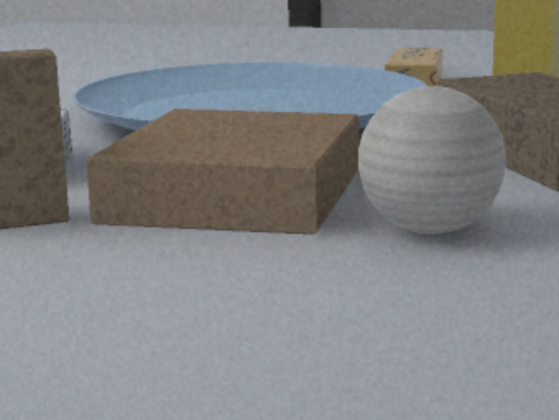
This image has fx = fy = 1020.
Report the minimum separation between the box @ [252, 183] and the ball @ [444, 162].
Approximately 11 mm
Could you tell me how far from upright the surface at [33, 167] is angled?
Approximately 0°
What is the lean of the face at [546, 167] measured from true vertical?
Approximately 0°
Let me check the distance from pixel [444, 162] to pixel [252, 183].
Approximately 59 mm
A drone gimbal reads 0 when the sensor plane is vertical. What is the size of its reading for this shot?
Approximately 17°
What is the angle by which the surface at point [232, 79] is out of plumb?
Approximately 64°
